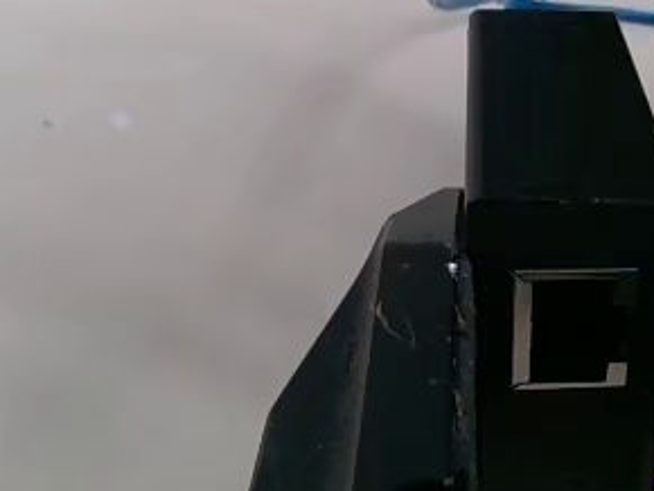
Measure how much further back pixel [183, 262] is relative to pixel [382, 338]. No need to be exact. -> 17 cm
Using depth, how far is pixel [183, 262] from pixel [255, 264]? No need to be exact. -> 2 cm
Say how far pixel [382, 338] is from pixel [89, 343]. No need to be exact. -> 16 cm
